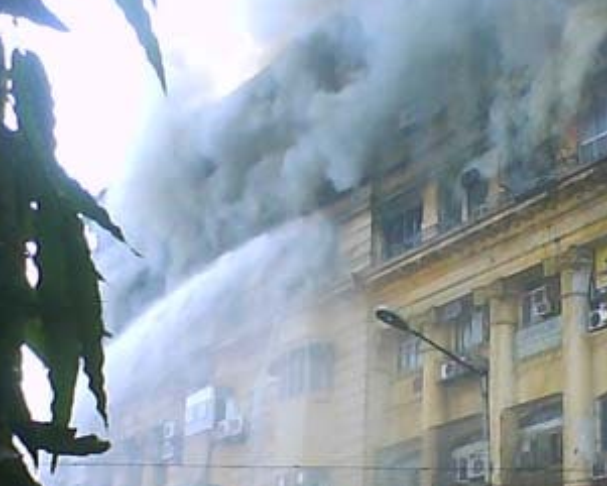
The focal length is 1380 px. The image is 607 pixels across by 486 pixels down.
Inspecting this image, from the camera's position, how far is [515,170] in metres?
26.1

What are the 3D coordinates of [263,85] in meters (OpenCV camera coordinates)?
(-1.00, -3.90, 35.00)

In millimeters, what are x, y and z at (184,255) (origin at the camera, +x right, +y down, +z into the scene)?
(-3191, 338, 37248)

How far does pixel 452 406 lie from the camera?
2690 centimetres

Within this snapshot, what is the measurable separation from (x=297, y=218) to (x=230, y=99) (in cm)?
485

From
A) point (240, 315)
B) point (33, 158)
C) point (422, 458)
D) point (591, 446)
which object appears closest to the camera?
point (33, 158)

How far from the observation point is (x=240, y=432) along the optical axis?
3285 centimetres

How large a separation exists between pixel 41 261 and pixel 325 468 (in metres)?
28.8

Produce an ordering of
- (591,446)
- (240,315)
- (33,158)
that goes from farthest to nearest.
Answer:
1. (240,315)
2. (591,446)
3. (33,158)

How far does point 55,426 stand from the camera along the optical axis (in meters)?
1.37

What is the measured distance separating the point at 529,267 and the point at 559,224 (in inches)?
41.8

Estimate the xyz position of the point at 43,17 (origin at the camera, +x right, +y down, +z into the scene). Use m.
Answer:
(-0.27, -0.23, 1.46)

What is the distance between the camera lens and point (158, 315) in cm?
3630

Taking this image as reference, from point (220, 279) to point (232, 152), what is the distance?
132 inches

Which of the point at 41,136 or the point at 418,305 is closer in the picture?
the point at 41,136

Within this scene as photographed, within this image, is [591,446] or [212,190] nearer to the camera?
[591,446]

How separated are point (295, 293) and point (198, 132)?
6.30m

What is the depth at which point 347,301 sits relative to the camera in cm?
3067

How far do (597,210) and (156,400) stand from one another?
16.1 meters

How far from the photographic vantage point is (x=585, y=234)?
24145mm

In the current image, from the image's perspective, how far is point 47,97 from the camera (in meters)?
1.47

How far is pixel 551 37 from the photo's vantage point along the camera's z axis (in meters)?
26.2

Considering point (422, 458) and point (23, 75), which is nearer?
point (23, 75)
